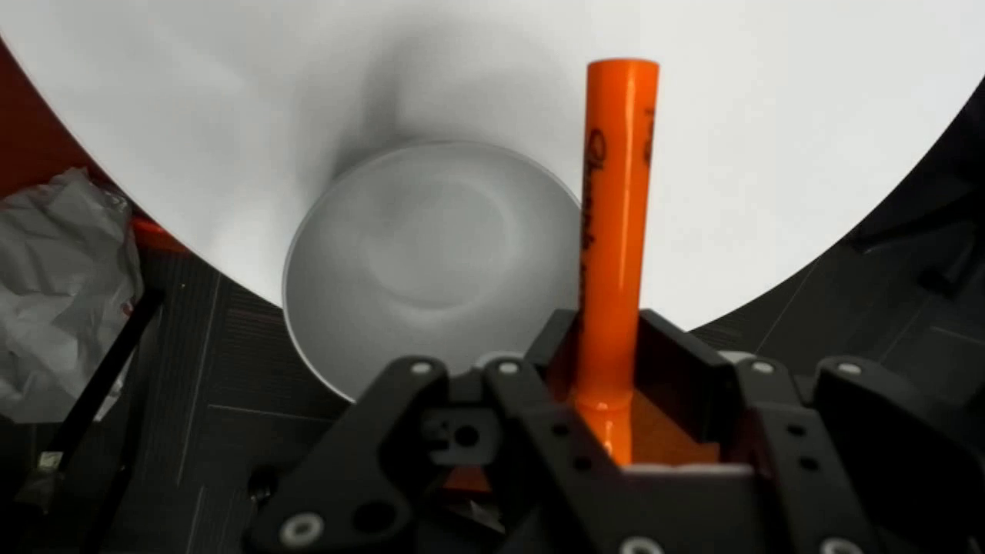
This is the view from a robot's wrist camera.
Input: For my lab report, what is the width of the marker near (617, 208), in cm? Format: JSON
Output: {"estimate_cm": 1.6}
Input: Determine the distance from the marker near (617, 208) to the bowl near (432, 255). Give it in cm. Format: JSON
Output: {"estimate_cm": 23.5}
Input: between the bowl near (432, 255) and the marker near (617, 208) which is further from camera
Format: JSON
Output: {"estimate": "bowl"}
